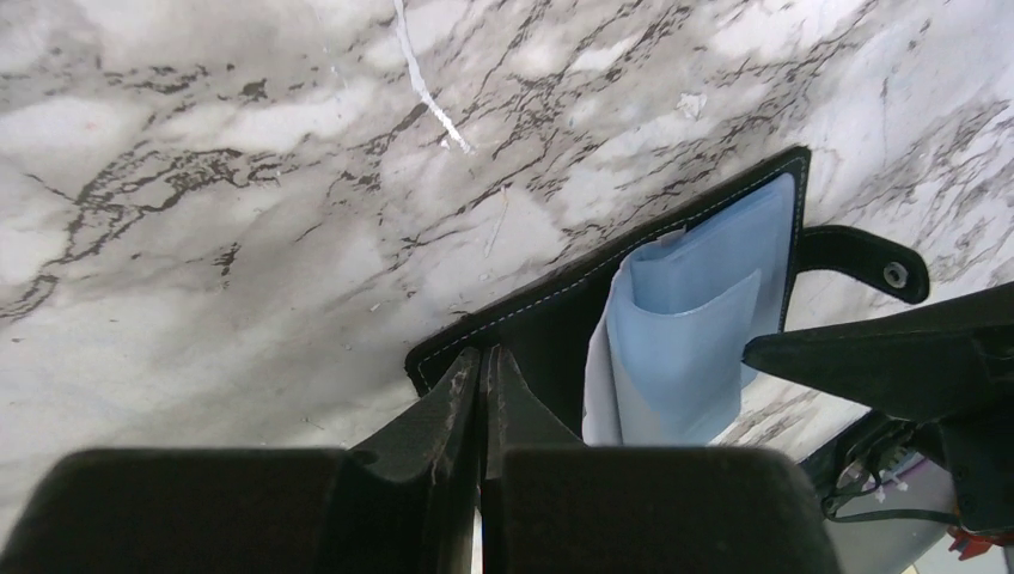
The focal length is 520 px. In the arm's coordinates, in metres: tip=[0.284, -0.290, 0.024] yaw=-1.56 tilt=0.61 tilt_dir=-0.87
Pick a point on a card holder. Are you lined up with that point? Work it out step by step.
Card holder: at (543, 322)
Spot straight below the gripper: (474, 344)
Gap right in the image ≈ 0.021 m
Gap up in the image ≈ 0.004 m
Image right, in the arm's axes = (cos(yaw), sin(yaw)) = (cos(-1.56), sin(-1.56)) = (0.011, -1.000)
Image up, in the arm's axes = (-sin(yaw), cos(yaw)) = (1.000, 0.011)
Move = gap right · image right + gap up · image up = 0.021 · (0.011, -1.000) + 0.004 · (1.000, 0.011) = (0.004, -0.021) m
Target = tip + move = (0.284, -0.290) + (0.004, -0.021) = (0.288, -0.311) m
Distance to move = √(0.004² + (-0.021)²) = 0.021 m
Lined up (within 0.02 m)? 0.021 ≥ 0.02, so no
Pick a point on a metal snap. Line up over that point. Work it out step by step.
Metal snap: at (896, 274)
Spot straight below the gripper: (474, 344)
Gap right in the image ≈ 0.154 m
Gap up in the image ≈ 0.003 m
Image right, in the arm's axes = (cos(yaw), sin(yaw)) = (cos(-1.56), sin(-1.56)) = (0.011, -1.000)
Image up, in the arm's axes = (-sin(yaw), cos(yaw)) = (1.000, 0.011)
Move = gap right · image right + gap up · image up = 0.154 · (0.011, -1.000) + 0.003 · (1.000, 0.011) = (0.005, -0.154) m
Target = tip + move = (0.284, -0.290) + (0.005, -0.154) = (0.289, -0.444) m
Distance to move = √(0.005² + (-0.154)²) = 0.154 m
Lined up to begin with (within 0.02 m)? 0.154 ≥ 0.02, so no
